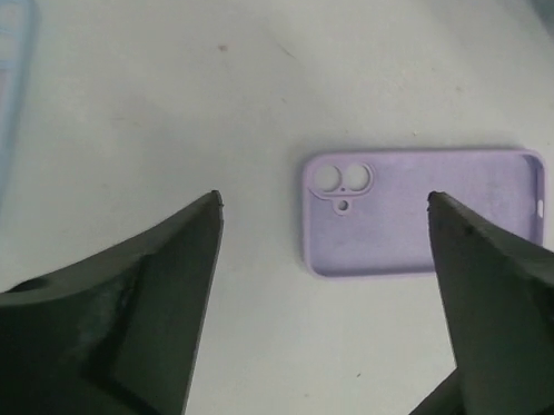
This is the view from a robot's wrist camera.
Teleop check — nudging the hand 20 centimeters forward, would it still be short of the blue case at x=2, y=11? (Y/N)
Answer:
N
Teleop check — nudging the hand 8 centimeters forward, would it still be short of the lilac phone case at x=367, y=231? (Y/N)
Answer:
N
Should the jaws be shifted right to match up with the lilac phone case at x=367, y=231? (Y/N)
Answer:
Y
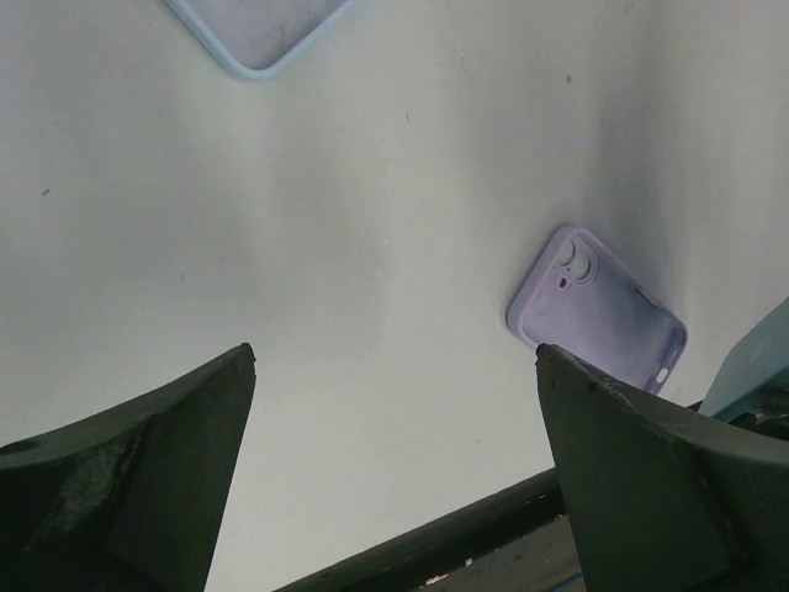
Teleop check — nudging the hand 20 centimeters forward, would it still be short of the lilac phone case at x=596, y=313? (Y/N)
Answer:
N
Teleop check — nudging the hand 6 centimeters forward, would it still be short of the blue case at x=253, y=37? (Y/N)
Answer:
Y
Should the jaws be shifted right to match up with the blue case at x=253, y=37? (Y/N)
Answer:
N
